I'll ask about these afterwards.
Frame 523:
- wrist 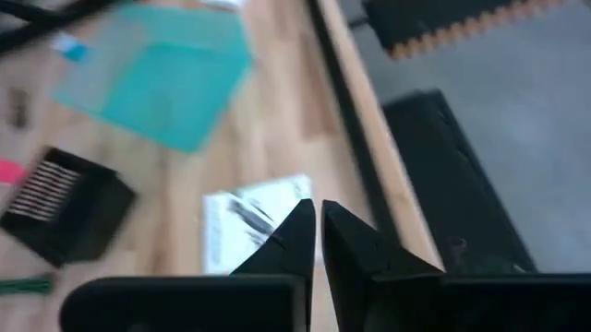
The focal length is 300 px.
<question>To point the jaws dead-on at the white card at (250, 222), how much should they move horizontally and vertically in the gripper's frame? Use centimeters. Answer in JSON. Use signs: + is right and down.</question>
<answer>{"right_cm": -5.4, "down_cm": 10.4}</answer>
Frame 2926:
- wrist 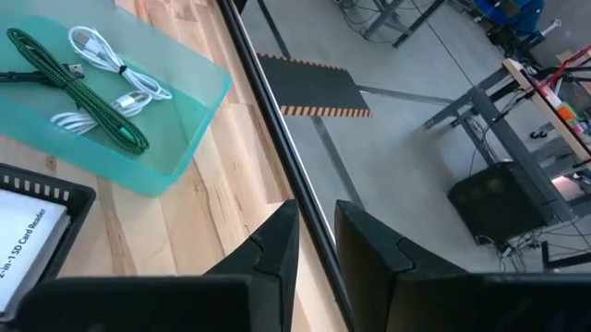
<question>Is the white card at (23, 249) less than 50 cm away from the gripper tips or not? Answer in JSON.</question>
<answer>{"estimate": true}</answer>
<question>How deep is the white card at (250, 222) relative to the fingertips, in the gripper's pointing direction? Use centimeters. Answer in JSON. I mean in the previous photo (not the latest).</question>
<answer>{"estimate_cm": 16.8}</answer>
